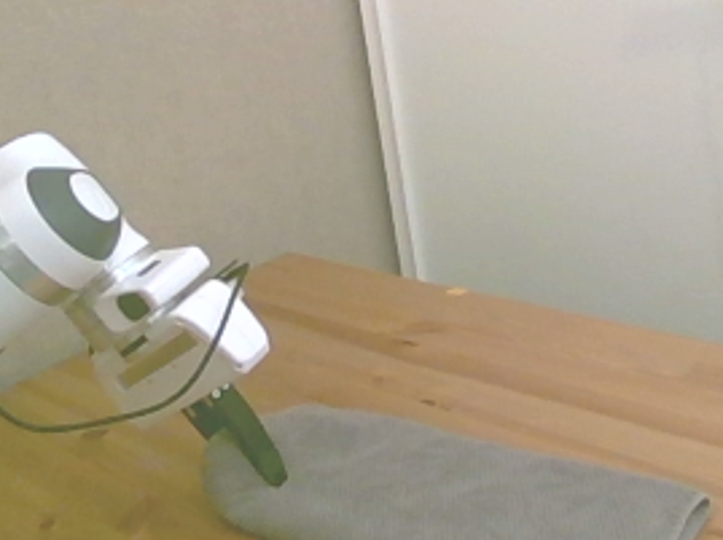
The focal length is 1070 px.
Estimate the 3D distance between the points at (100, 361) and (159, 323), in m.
0.128
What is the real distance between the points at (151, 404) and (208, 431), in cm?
5.5
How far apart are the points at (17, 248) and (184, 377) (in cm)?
18.7
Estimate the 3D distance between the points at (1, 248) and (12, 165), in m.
0.089
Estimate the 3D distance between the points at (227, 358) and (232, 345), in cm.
1.2
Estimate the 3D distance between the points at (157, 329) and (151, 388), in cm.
9.1
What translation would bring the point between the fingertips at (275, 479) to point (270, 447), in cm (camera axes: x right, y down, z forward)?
-0.3, -3.0, -1.0
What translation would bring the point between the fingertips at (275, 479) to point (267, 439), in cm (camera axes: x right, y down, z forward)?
-0.5, -3.7, -1.0
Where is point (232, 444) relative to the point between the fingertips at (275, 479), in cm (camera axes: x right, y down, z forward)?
-3.5, -3.0, -0.4
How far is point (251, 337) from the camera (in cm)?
82.1
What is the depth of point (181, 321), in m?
0.809
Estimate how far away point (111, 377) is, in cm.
91.7
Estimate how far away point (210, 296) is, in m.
0.821
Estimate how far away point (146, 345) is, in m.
0.852
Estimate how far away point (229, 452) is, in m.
0.890
